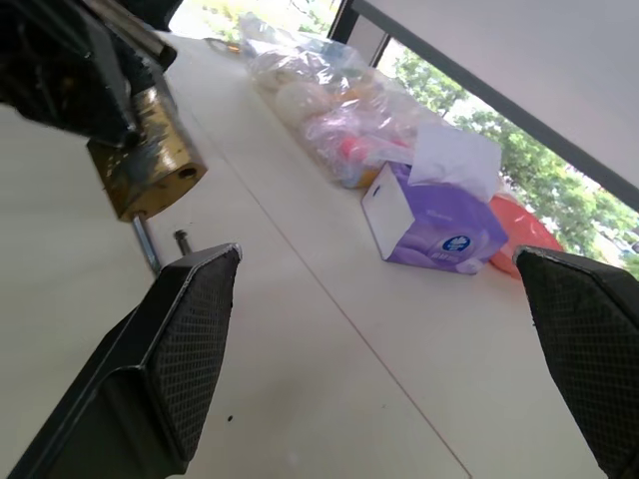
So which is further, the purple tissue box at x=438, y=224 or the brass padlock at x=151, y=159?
the purple tissue box
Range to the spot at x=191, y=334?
7.0 cm
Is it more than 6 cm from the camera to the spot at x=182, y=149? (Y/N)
Y
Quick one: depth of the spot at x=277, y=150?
48.6 cm
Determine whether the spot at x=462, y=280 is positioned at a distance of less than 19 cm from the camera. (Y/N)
N
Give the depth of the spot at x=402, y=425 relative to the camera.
27.0 cm
